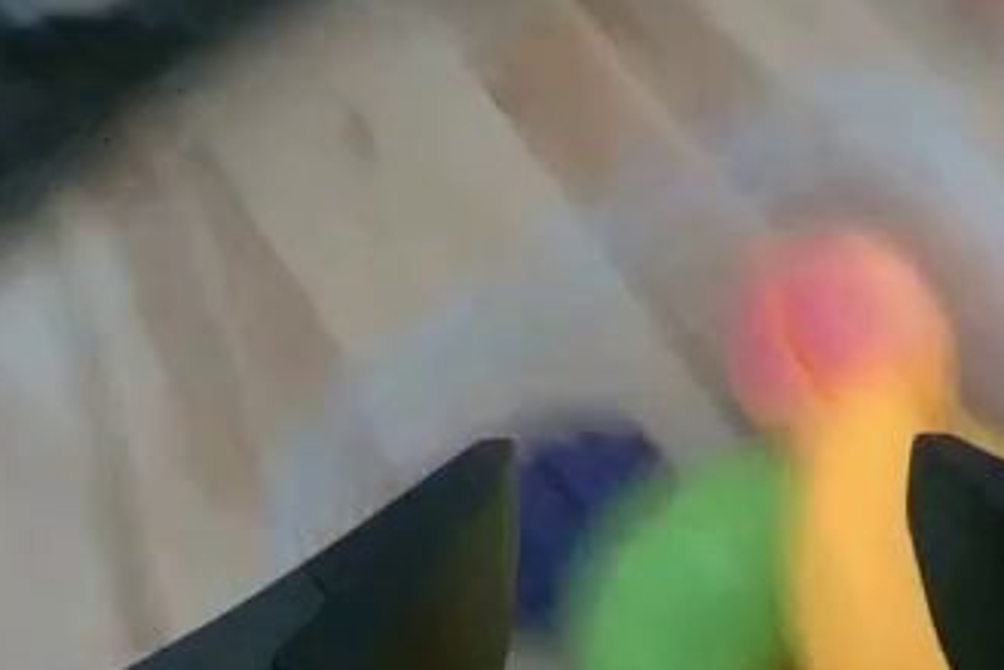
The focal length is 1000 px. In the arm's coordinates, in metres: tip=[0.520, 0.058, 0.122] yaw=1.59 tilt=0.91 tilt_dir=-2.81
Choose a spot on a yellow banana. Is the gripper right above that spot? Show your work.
Yellow banana: pixel (858, 588)
Spot straight below the gripper: (844, 606)
Error right in the image ≈ 0.003 m
Error up in the image ≈ 0.003 m
Image right, in the arm's axes = (cos(yaw), sin(yaw)) = (cos(1.59), sin(1.59)) = (-0.019, 1.000)
Image up, in the arm's axes = (-sin(yaw), cos(yaw)) = (-1.000, -0.019)
Move = error right × image right + error up × image up = 0.003 × (-0.019, 1.000) + 0.003 × (-1.000, -0.019) = (-0.003, 0.003) m
Target = tip + move = (0.520, 0.058) + (-0.003, 0.003) = (0.517, 0.061) m
Distance to move = √((-0.003)² + 0.003²) = 0.004 m
Lined up (within 0.02 m)? 0.004 < 0.02, so yes
